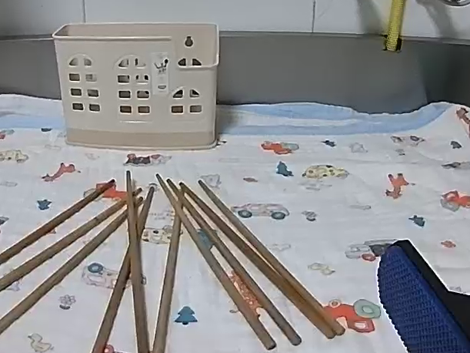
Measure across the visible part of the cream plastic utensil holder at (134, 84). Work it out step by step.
Actual span ≈ 18.8 cm
Edge pixels: (61, 86), (215, 86)
Span in the image = 215 - 61 = 154 px
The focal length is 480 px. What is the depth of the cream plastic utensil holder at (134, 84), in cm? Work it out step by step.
Distance from the camera = focal length × actual span / span in the image = 480 × 18.8 / 154 = 58.6 cm
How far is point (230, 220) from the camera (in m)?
0.449
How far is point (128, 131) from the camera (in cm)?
58.1
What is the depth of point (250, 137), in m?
0.614
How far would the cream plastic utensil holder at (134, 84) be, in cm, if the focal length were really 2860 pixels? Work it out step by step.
Distance from the camera = focal length × actual span / span in the image = 2860 × 18.8 / 154 = 349.1 cm
